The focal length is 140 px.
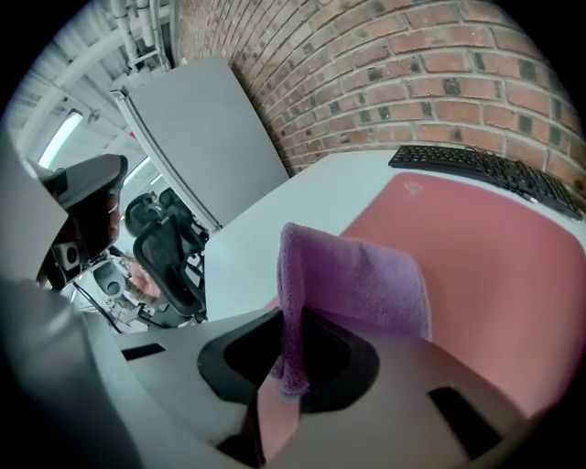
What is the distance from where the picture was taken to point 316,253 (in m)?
0.110

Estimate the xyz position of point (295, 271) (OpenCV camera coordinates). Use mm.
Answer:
(1, 24, 103)

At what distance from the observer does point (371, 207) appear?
7.73 inches

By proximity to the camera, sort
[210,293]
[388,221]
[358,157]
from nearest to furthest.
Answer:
1. [388,221]
2. [210,293]
3. [358,157]

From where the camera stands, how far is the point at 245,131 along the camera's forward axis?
57.1 centimetres

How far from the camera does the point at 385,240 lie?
0.147 m

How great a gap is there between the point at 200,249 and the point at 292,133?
1643 mm

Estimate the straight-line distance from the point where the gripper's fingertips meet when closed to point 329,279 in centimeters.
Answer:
4.2

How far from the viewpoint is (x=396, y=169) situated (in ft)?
0.800

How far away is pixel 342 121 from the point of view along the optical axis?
384mm

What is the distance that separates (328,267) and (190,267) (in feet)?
3.799

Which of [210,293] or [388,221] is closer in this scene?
[388,221]

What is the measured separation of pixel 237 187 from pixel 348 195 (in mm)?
594

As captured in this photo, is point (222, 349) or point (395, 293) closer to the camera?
point (222, 349)

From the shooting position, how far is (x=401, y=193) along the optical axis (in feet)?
0.611

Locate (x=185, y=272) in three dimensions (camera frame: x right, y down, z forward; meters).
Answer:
(-0.745, 0.227, 0.797)

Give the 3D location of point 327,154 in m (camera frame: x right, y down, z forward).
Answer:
(0.150, -0.381, 0.552)

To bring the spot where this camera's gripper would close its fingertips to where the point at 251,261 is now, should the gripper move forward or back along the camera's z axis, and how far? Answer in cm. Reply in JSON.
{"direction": "forward", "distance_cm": 12.8}

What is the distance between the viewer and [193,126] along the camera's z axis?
1.419 feet

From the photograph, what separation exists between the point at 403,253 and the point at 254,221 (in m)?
0.323

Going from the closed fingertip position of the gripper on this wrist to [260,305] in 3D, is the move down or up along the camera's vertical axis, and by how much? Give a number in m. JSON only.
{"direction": "down", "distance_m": 0.030}

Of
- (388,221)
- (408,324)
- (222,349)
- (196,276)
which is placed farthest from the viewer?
(196,276)

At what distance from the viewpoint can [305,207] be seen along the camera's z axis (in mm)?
285

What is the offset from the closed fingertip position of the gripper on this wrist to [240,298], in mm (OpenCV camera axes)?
(-70, 32, 78)

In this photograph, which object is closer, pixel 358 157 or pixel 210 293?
pixel 210 293

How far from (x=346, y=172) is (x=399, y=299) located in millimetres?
323

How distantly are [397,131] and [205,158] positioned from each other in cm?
74.7
